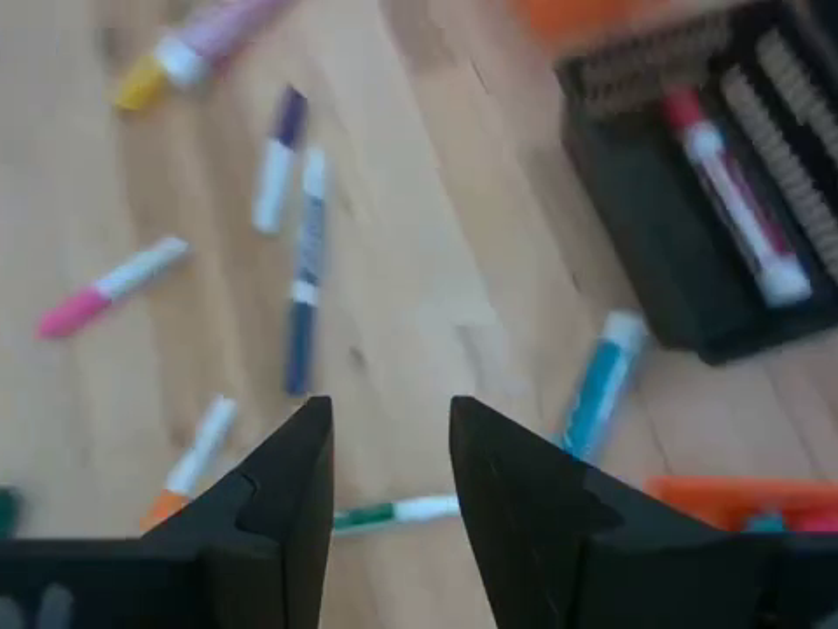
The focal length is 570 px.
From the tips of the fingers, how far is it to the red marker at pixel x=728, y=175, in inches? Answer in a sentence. Measured at the fingertips, my distance to the red marker at pixel x=728, y=175 is 10.4in.
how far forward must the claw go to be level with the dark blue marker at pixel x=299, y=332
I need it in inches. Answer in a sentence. For the fingertips to be even with the dark blue marker at pixel x=299, y=332, the arm must advance 6.7in.
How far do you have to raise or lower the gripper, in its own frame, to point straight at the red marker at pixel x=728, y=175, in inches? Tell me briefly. Go 0.9in up.
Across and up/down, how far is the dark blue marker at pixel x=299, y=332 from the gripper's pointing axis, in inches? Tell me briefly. You'd move 1.2in left and 2.1in down.
